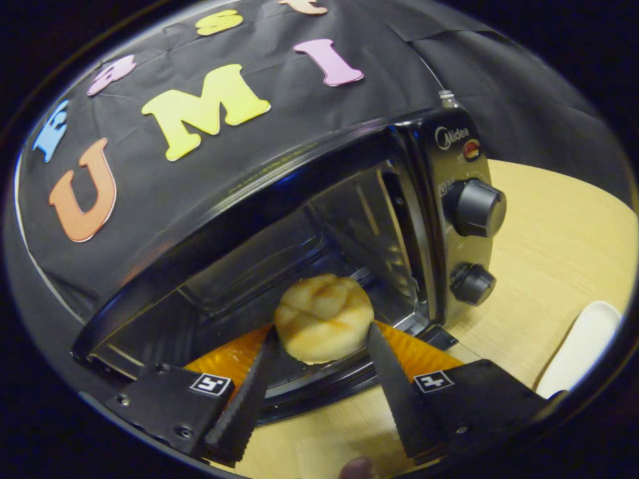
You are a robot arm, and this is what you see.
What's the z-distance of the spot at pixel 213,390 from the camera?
5.2 centimeters

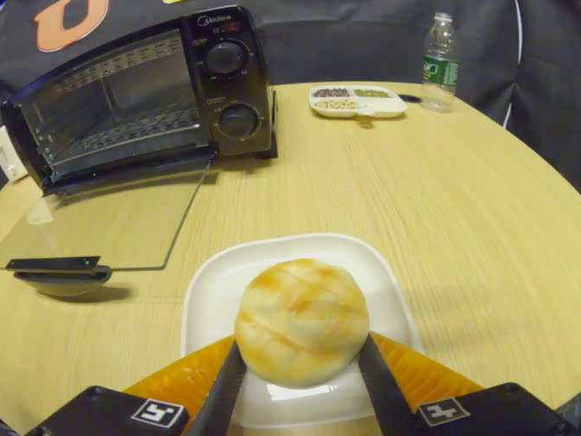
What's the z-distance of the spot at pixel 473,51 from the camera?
57.5 centimeters

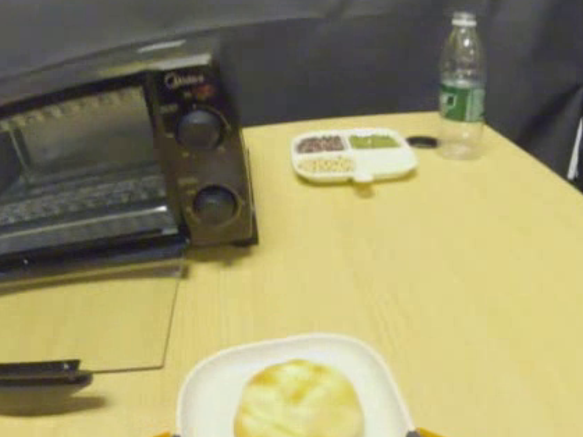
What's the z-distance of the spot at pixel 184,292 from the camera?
37.0 centimeters

